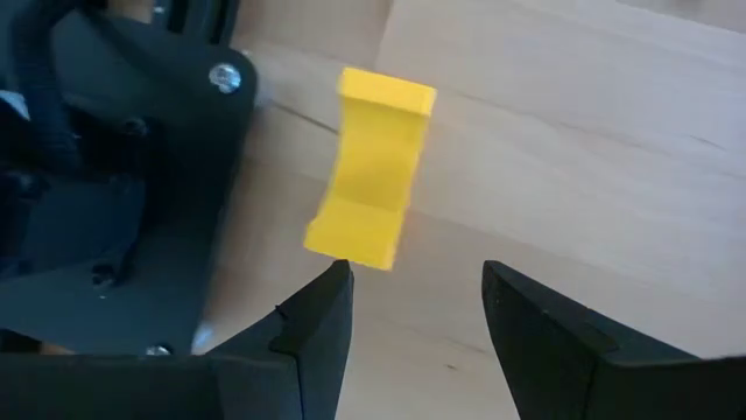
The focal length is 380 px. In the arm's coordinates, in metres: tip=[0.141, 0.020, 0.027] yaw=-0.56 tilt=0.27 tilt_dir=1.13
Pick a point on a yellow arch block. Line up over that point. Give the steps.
Yellow arch block: at (353, 232)
Spot straight below the gripper: (405, 253)
Error right in the picture ≈ -0.019 m
Error up in the picture ≈ 0.010 m
Picture right, in the arm's axes = (cos(yaw), sin(yaw)) = (cos(-0.56), sin(-0.56)) = (0.847, -0.531)
Picture up, in the arm's axes = (-sin(yaw), cos(yaw)) = (0.531, 0.847)
Move = error right * picture right + error up * picture up = -0.019 * (0.847, -0.531) + 0.010 * (0.531, 0.847) = (-0.011, 0.019) m
Target = tip + move = (0.141, 0.020) + (-0.011, 0.019) = (0.130, 0.039) m
Distance to move = sqrt((-0.011)^2 + 0.019^2) = 0.022 m
Lined up to begin with (within 0.02 m)? 0.022 >= 0.02, so no
